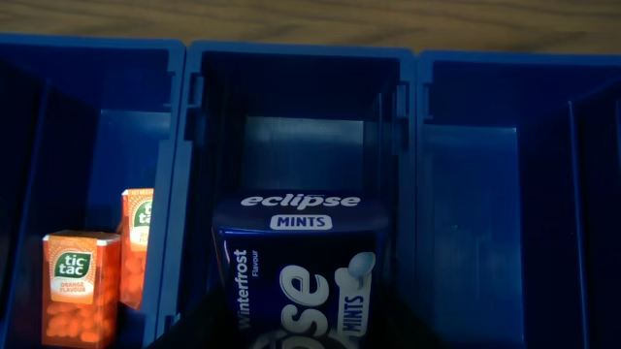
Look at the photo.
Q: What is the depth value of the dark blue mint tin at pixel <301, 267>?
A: From the lens, the dark blue mint tin at pixel <301, 267> is about 0.066 meters away.
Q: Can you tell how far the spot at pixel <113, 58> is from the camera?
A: Relative to the camera, the spot at pixel <113, 58> sits at a depth of 0.147 meters.
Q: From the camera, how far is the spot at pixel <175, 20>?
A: The distance between the lens and the spot at pixel <175, 20> is 0.228 meters.
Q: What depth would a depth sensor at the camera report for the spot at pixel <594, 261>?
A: The range from the camera to the spot at pixel <594, 261> is 0.147 meters.
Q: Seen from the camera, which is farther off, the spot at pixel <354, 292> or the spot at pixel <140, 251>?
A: Between the spot at pixel <140, 251> and the spot at pixel <354, 292>, the one that lies farther from the camera is the spot at pixel <140, 251>.
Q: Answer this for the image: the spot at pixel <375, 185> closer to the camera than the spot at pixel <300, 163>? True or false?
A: true
